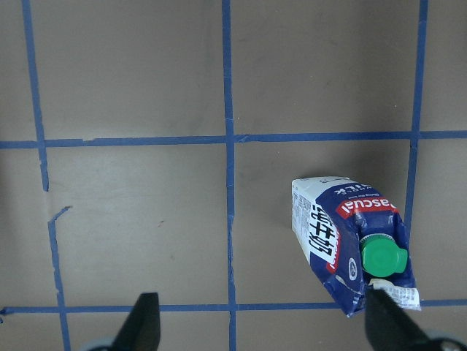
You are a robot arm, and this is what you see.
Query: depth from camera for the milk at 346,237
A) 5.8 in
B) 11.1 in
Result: B
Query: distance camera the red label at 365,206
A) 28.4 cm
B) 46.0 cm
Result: A
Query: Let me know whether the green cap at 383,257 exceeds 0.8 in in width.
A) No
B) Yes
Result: B
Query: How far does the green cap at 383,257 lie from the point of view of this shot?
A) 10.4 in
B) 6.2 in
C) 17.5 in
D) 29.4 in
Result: A
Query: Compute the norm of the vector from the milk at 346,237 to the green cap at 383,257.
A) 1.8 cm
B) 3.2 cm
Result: B
